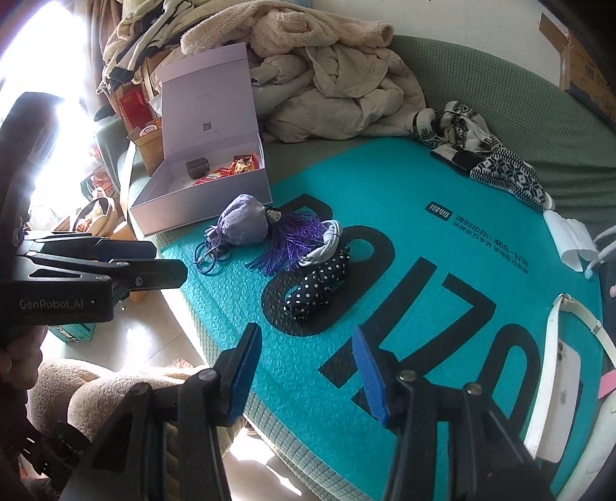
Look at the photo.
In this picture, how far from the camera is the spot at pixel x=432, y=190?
36 centimeters

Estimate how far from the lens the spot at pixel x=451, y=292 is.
22 centimeters

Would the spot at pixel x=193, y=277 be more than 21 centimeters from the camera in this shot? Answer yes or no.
yes

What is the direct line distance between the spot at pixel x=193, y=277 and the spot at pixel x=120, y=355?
73 centimeters

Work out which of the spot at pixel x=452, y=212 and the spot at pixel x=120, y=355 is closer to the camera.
the spot at pixel x=452, y=212

